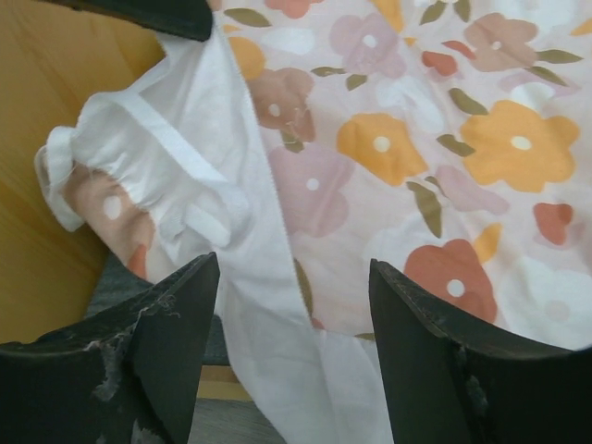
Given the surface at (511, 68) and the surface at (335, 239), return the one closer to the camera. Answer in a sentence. When the surface at (511, 68) and the surface at (335, 239) are compared by distance to the camera, the closer is the surface at (335, 239).
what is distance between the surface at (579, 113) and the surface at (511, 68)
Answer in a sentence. The surface at (579, 113) and the surface at (511, 68) sit about 6.7 centimeters from each other.
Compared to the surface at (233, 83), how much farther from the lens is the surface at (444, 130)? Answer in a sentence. The depth of the surface at (444, 130) exceeds that of the surface at (233, 83) by 9.0 centimeters.
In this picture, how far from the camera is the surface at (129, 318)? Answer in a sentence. In camera coordinates, the surface at (129, 318) has a depth of 8.7 centimeters.
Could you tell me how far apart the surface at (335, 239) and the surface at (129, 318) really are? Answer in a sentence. The vector from the surface at (335, 239) to the surface at (129, 318) has a length of 15.3 centimeters.
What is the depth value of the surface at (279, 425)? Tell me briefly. The surface at (279, 425) sits 20.0 centimeters from the camera.
